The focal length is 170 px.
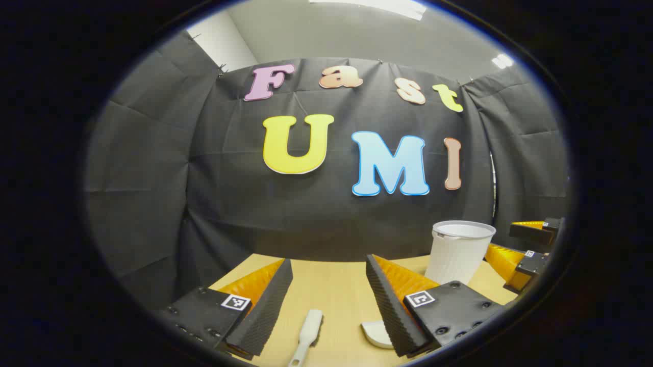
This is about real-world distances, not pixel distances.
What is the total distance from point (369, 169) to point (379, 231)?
1.024 feet

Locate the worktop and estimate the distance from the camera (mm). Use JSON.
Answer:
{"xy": [336, 285], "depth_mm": 492}

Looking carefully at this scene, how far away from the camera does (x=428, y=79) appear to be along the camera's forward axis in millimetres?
684

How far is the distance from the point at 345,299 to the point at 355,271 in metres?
0.199

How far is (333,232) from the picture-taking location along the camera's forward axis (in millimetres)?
666

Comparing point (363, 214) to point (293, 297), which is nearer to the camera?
point (293, 297)

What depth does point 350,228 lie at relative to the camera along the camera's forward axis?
665 millimetres

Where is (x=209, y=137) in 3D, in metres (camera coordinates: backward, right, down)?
(-0.668, -0.629, -0.292)

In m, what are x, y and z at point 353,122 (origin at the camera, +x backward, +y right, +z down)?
(-0.672, 0.121, -0.320)

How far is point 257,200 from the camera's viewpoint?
0.665m

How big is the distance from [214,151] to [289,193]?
0.479 meters

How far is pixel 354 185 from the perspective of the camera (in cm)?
66.0

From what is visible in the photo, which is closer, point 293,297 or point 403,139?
point 293,297

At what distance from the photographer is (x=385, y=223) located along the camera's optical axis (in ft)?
2.179

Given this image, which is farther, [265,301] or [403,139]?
[403,139]

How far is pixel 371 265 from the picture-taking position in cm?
11.9

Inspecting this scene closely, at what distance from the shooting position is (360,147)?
0.660 metres

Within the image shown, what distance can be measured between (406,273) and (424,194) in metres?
0.695
